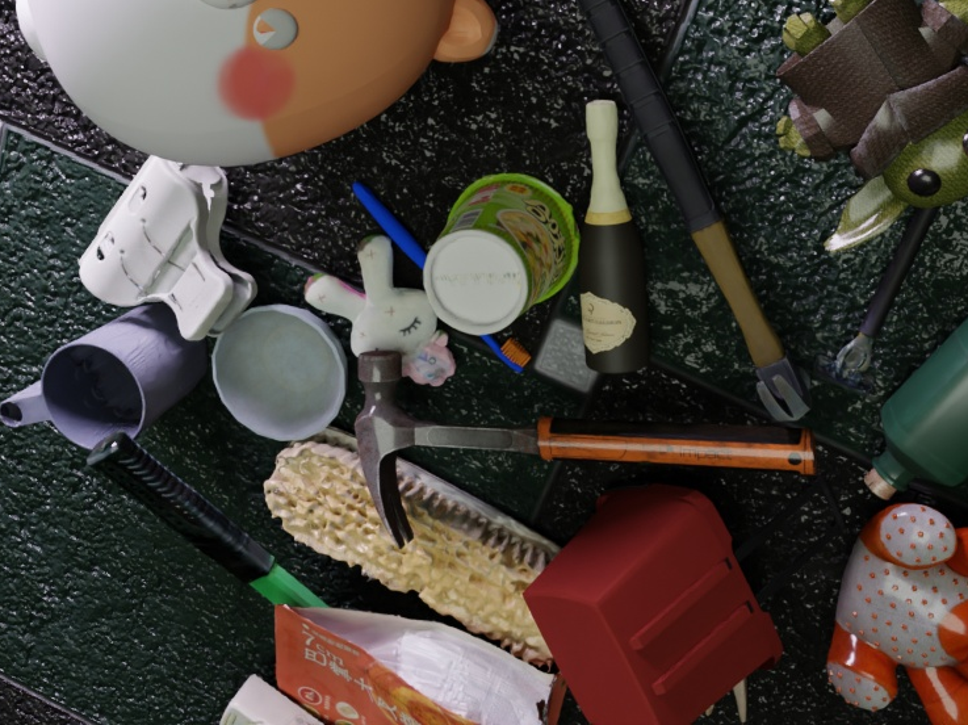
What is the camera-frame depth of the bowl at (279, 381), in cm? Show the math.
Opposite edges: (279, 304), (279, 441)
Physical span across the view ~ 10.3 cm
Apparent span = 441 - 304 = 137 px
Focal length ~ 1210 px
Depth = focal length * physical span / apparent span = 1210 * 10.3 / 137 = 91.0 cm
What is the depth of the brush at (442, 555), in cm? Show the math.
Opposite edges: (264, 499), (548, 647)
Physical span across the view ~ 24.3 cm
Apparent span = sqrt((548 - 264)**2 + (647 - 499)**2) = 320 px
Depth = focal length * physical span / apparent span = 1210 * 24.3 / 320 = 91.9 cm
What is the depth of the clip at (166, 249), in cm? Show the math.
Opposite edges: (183, 164), (184, 338)
Physical span across the view ~ 12.6 cm
Apparent span = sqrt((184 - 183)**2 + (338 - 164)**2) = 174 px
Depth = focal length * physical span / apparent span = 1210 * 12.6 / 174 = 87.6 cm
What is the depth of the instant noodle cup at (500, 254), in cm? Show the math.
Opposite edges: (498, 173), (498, 332)
Physical span across the view ~ 10.7 cm
Apparent span = 332 - 173 = 159 px
Depth = focal length * physical span / apparent span = 1210 * 10.7 / 159 = 81.4 cm
